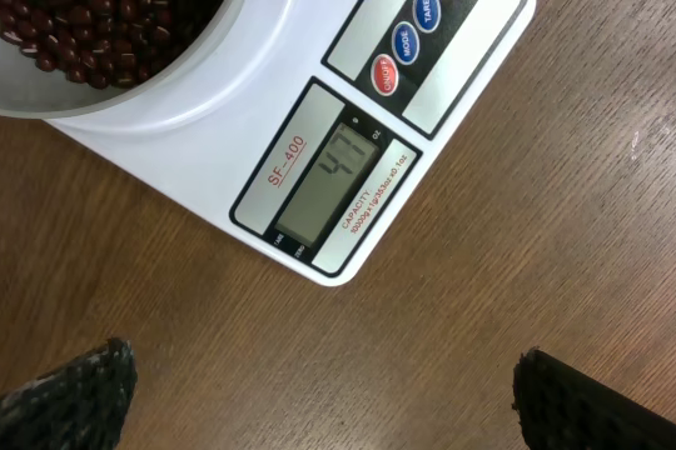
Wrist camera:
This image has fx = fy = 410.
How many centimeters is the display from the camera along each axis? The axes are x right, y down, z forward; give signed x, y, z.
(0.1, -2.2, 17.1)

